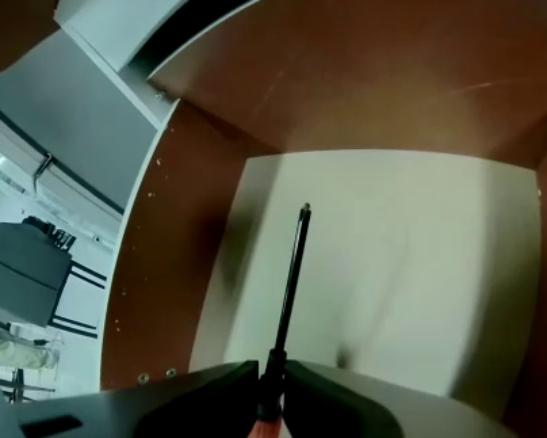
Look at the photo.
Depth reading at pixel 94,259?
1286 millimetres

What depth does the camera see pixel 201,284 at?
194 millimetres

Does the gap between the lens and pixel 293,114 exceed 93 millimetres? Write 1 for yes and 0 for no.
1

